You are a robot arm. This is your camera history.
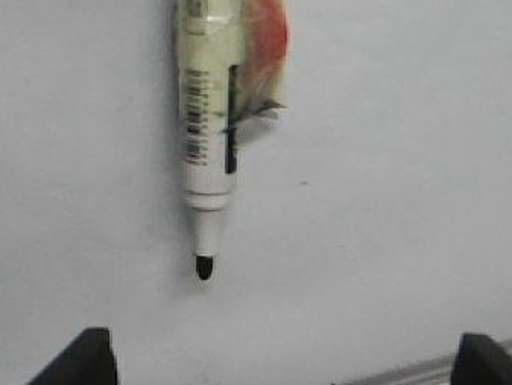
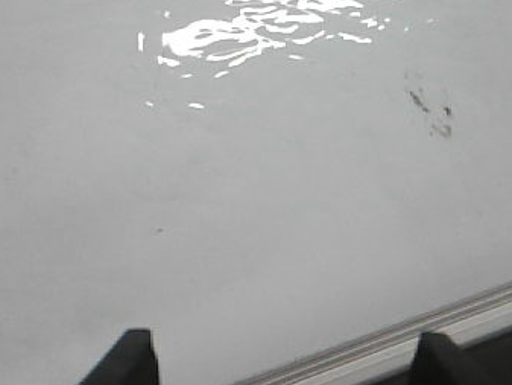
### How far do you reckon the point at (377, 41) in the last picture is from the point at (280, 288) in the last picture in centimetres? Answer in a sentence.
In the real scene, the point at (377, 41) in the last picture and the point at (280, 288) in the last picture are separated by 9.8cm, point to point.

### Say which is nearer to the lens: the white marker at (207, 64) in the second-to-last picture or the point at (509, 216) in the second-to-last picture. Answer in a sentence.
In the depth comparison of the white marker at (207, 64) in the second-to-last picture and the point at (509, 216) in the second-to-last picture, the closer one is the white marker at (207, 64) in the second-to-last picture.

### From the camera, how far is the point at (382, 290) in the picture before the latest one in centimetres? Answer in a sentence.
The point at (382, 290) in the picture before the latest one appears at a camera distance of 22.4cm.

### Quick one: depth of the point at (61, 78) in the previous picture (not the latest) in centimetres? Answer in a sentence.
The distance between the camera and the point at (61, 78) in the previous picture (not the latest) comes out to 19.8cm.

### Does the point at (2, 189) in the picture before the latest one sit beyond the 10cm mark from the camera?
Yes

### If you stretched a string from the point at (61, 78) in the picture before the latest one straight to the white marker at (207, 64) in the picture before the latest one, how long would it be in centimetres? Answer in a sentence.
The distance separating the point at (61, 78) in the picture before the latest one and the white marker at (207, 64) in the picture before the latest one is roughly 4.6cm.

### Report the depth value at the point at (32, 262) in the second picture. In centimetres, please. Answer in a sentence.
The camera sees the point at (32, 262) in the second picture at a depth of 26.2cm.

